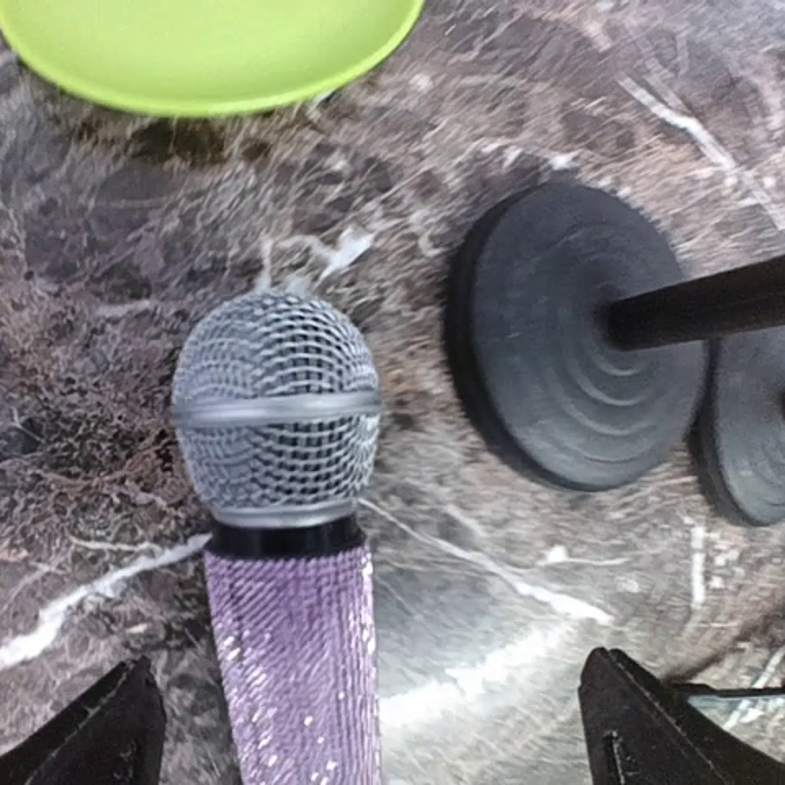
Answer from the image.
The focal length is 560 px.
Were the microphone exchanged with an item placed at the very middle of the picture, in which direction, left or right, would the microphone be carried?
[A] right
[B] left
[A] right
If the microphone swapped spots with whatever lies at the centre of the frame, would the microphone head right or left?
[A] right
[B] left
[A] right
